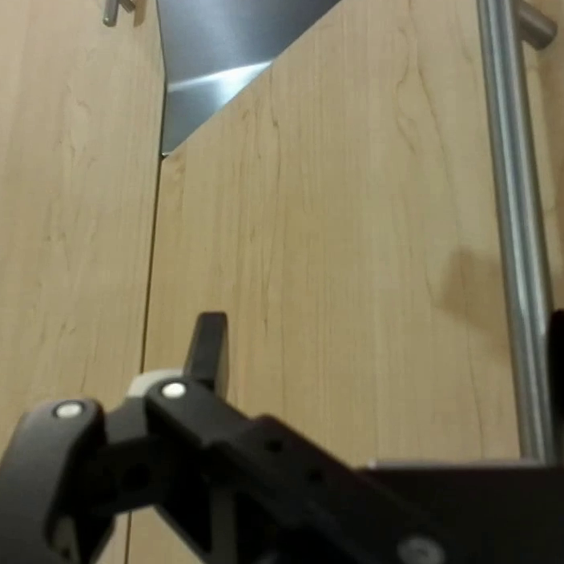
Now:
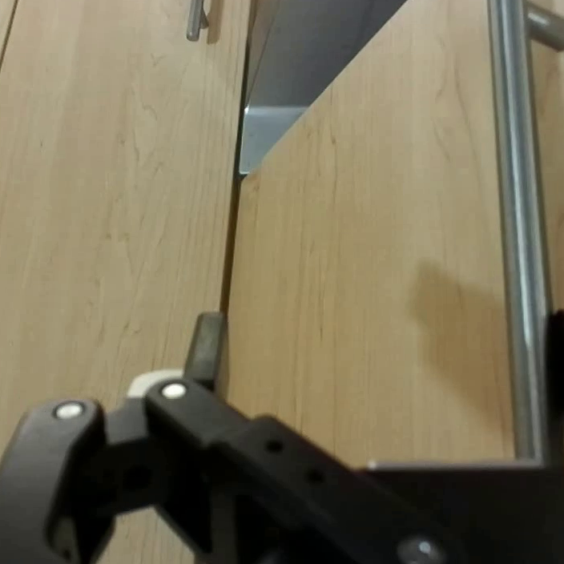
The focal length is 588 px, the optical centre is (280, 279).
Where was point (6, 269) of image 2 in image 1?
out of view
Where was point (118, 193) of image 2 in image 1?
[56, 194]
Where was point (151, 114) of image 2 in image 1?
[85, 110]
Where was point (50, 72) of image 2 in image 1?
[1, 86]
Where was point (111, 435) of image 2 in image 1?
on the gripper
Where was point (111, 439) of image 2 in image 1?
on the gripper
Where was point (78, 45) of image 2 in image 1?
[24, 54]
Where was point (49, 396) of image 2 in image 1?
[1, 401]
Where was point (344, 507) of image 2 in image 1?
on the gripper
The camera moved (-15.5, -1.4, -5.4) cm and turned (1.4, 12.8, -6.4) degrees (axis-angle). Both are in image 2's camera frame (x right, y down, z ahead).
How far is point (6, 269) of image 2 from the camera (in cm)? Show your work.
Same point in image 1: out of view, so can't triangulate
Estimated depth ~ 50.8 cm
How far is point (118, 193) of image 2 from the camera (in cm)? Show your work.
Same point in image 1: (56, 194)
Lens distortion: small
Corrected for the turn = (56, 194) rotated by (-1.4, -12.8, 6.4) degrees = (-98, 164)
Disparity in x = -98 - 118 = -216 px
Pixels from centre = -98 - 280 = -378 px
Depth = (focal length * move right - pixels from centre * move ahead) / disparity = (588 * (-15.5) - (-378) * (-5.4)) / (-216) = (-9114 - 2041.2) / (-216) = -11155.2 / (-216) = 51.6 cm
